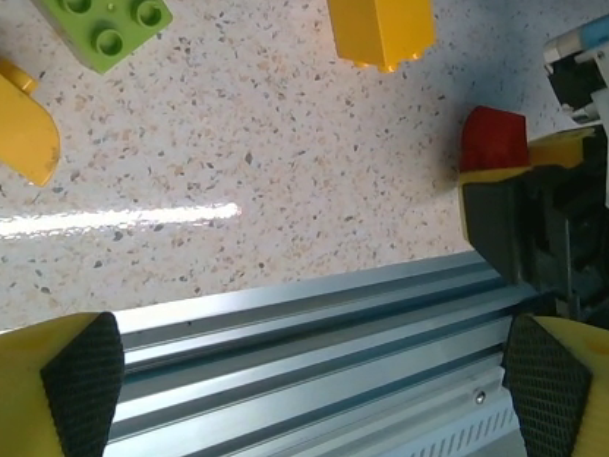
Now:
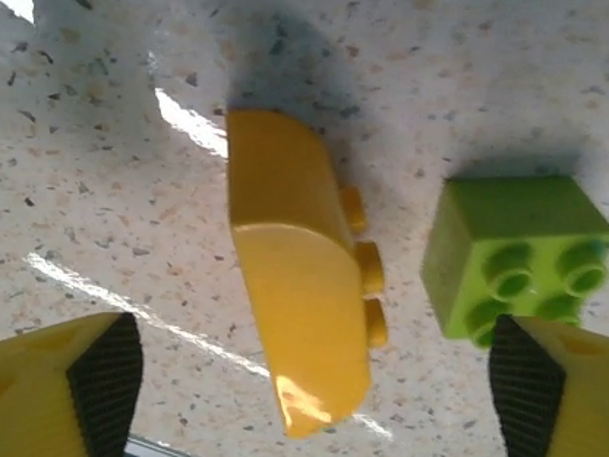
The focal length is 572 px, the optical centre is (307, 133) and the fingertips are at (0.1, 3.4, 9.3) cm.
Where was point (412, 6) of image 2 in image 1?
out of view
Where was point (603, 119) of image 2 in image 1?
out of view
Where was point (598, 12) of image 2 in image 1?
out of view
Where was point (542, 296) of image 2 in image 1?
[122, 3]
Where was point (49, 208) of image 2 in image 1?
out of view
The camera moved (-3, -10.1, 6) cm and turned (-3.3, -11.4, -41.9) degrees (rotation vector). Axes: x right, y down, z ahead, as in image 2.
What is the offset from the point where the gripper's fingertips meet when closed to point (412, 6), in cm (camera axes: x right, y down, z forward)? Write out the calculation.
Same point in image 1: out of view, so can't triangulate
Depth by eye ~ 10.2 cm
Right of the camera = (x - centre x) * depth / focal length = (412 - 307) * 10.2 / 572 = 1.9 cm
Down from the camera = (y - centre y) * depth / focal length = (6 - 133) * 10.2 / 572 = -2.3 cm
From the fingertips = (right, down, depth) - fingertips = (1.9, -2.3, 10.2) - (0.1, 3.4, 9.3) = (1.8, -5.7, 0.9) cm
Between the fingers? no
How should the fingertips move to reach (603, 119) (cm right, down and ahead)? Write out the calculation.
Same point in image 1: out of view, so can't triangulate
Depth by eye ~ 12.2 cm
Right of the camera = (x - centre x) * depth / focal length = (603 - 307) * 12.2 / 572 = 6.3 cm
Down from the camera = (y - centre y) * depth / focal length = (119 - 133) * 12.2 / 572 = -0.3 cm
From the fingertips = (right, down, depth) - fingertips = (6.3, -0.3, 12.2) - (0.1, 3.4, 9.3) = (6.2, -3.7, 2.9) cm
Between the fingers? no
